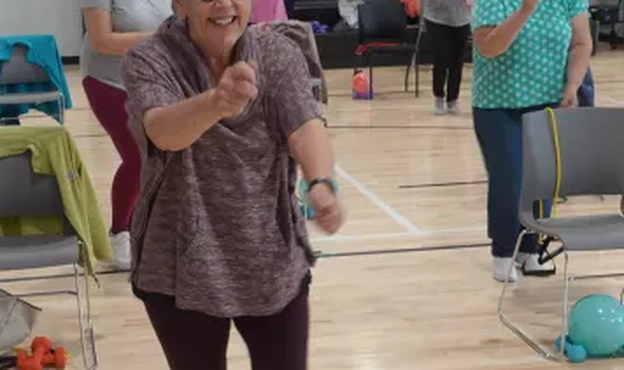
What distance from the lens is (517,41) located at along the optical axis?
184 inches

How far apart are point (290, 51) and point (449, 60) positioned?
787 centimetres

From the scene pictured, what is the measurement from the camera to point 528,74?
471 centimetres

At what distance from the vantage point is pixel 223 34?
226 centimetres

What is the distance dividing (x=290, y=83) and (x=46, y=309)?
281 cm

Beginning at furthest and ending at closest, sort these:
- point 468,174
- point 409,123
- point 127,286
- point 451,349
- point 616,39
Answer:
point 616,39 → point 409,123 → point 468,174 → point 127,286 → point 451,349

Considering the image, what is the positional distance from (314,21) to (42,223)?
9.93 m

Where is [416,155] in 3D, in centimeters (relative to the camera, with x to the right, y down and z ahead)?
(71, -20, 811)

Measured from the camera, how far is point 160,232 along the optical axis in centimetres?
237

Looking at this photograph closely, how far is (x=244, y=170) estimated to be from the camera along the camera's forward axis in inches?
91.4

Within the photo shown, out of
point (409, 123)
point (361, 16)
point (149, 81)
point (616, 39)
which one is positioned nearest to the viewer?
point (149, 81)

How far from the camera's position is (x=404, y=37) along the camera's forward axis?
11747 millimetres

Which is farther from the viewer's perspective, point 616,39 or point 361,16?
point 616,39

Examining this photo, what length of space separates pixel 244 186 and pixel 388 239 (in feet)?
11.8

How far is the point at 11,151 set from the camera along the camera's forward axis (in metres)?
4.20

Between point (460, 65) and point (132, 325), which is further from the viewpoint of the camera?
point (460, 65)

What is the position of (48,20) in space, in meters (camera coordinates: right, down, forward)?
(-3.19, -1.99, 14.08)

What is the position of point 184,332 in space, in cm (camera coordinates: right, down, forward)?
(-27, 31, 241)

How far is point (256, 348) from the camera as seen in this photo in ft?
8.10

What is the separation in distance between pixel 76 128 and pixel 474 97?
17.0 feet

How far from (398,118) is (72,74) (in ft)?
16.7

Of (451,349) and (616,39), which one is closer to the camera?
(451,349)

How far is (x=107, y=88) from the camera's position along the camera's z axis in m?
4.90
